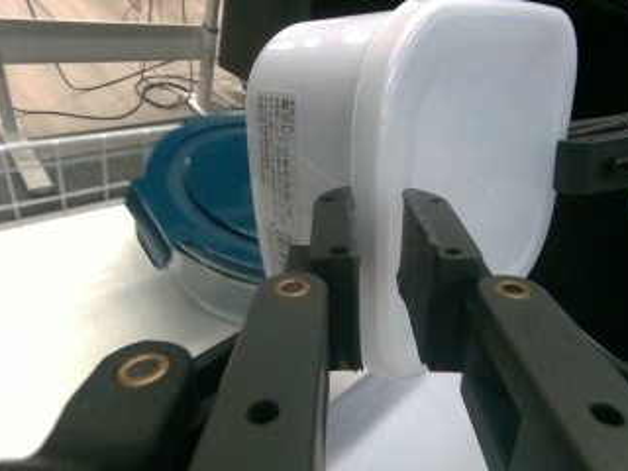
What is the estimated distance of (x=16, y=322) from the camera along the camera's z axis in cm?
22.4

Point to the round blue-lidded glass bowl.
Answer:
[197,210]

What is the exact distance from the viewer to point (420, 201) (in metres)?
0.10

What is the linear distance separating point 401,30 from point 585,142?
10.3 cm

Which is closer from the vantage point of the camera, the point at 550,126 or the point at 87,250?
the point at 550,126

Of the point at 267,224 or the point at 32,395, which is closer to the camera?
the point at 267,224

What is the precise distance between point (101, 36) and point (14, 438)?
1.71m

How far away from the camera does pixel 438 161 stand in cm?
15.5

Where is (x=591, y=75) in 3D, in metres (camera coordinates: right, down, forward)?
(0.706, -0.408, 1.021)

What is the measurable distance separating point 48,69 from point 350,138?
7.428 ft

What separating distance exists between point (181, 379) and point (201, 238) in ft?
0.52

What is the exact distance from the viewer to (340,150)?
0.410 ft

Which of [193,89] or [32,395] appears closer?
[32,395]

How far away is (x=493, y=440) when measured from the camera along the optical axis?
68 millimetres

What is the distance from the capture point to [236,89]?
223.4cm

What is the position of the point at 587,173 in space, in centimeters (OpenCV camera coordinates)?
(11.5, -2.6, 16.9)

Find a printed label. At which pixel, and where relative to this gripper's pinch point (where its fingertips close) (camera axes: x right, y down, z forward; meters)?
(279, 167), offset (-0.031, -0.026, 0.045)

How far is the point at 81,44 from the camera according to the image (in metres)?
1.54

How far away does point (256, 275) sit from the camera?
0.672ft
